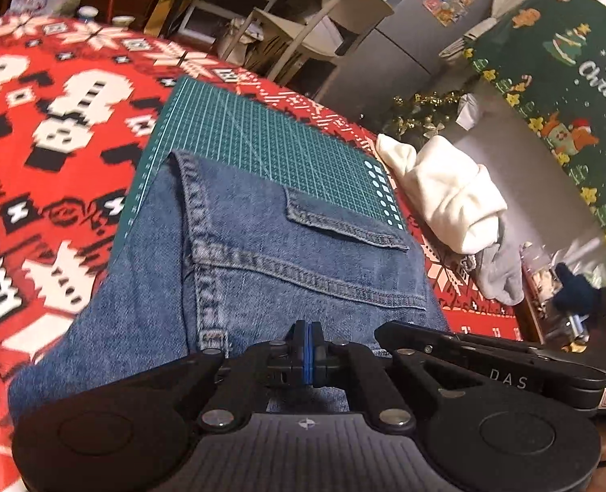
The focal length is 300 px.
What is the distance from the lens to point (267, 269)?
0.16 meters

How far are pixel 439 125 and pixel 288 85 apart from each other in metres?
0.91

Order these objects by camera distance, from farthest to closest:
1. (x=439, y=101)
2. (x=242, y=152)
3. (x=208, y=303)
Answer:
(x=439, y=101) > (x=242, y=152) > (x=208, y=303)

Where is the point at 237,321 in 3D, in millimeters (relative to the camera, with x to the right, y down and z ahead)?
(-30, 35, 135)

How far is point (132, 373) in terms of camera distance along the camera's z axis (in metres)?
0.10

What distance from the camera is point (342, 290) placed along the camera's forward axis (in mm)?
183

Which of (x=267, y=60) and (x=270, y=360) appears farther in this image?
(x=267, y=60)

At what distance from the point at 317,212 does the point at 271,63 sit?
1518 millimetres

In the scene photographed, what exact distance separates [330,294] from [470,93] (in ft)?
5.22

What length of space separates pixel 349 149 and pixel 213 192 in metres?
0.27

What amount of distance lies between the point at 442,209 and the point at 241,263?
29.6 cm

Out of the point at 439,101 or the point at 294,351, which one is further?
the point at 439,101

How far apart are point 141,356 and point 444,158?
1.363 ft

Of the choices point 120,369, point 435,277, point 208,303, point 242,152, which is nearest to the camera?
point 120,369

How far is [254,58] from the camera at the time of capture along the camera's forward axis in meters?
1.43

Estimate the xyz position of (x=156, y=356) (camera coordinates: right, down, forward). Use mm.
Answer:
(-65, 48, 115)

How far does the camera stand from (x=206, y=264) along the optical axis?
14.2 cm

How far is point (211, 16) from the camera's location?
1.35m

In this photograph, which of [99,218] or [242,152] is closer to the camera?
[99,218]

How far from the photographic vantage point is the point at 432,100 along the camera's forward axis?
1373 millimetres

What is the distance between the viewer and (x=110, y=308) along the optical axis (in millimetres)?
110

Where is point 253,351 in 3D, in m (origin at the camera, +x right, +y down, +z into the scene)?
(-0.017, 0.036, 0.098)

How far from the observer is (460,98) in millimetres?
1262
